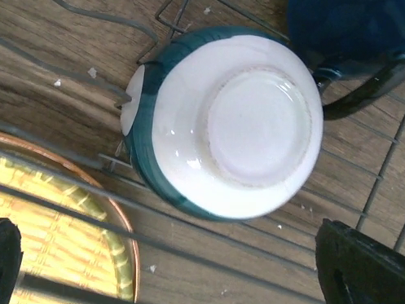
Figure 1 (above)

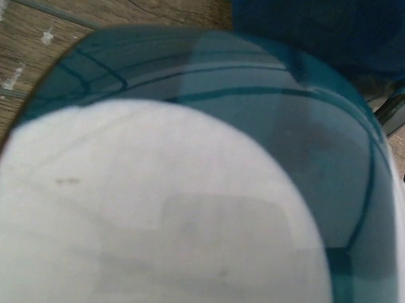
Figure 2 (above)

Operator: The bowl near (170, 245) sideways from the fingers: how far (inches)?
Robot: left 0.5
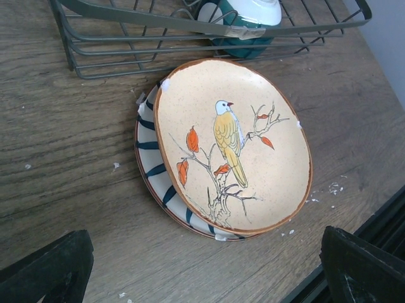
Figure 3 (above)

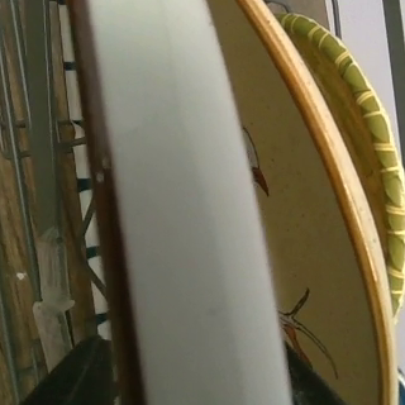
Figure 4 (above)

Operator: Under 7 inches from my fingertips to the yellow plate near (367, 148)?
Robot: yes
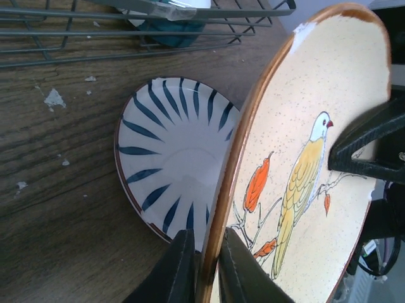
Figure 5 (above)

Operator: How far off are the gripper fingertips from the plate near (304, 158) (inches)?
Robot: 3.1
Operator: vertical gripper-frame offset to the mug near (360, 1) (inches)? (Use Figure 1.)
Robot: up 2.4
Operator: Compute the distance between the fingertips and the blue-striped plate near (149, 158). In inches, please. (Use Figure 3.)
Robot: 5.7
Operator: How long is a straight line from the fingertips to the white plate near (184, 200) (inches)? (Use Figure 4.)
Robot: 2.0
